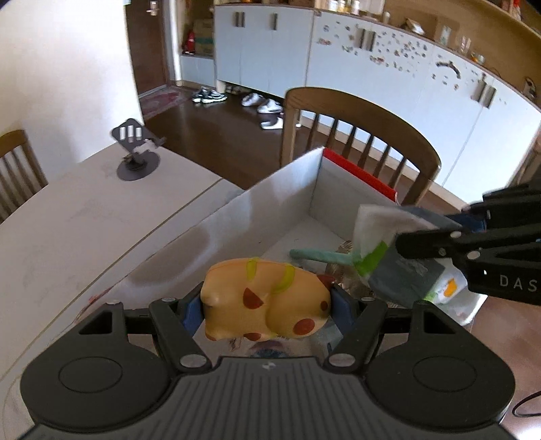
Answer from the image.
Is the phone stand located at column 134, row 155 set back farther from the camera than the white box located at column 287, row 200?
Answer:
Yes.
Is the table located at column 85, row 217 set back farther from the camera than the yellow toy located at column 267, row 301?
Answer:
Yes.
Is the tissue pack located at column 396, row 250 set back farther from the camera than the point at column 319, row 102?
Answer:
No.
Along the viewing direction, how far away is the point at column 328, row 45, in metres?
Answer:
Approx. 1.381 metres.
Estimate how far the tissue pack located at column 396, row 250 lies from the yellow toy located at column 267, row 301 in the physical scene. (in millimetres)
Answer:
Approx. 90 millimetres.
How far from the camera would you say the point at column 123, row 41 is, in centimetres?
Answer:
Approx. 74.7 centimetres.
